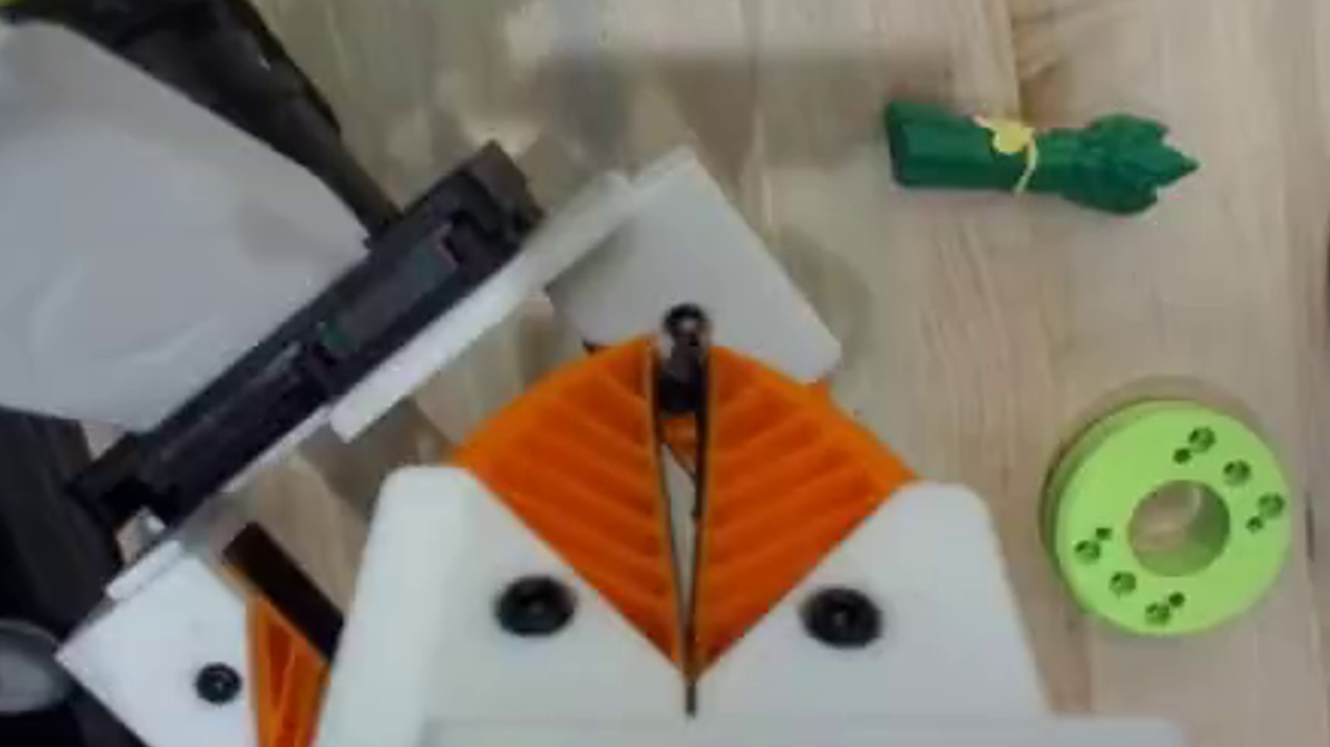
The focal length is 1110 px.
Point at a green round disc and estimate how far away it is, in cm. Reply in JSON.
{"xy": [1170, 499], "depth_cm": 42.3}
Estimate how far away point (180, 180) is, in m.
0.164
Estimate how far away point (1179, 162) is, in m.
0.369
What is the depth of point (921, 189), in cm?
40.1
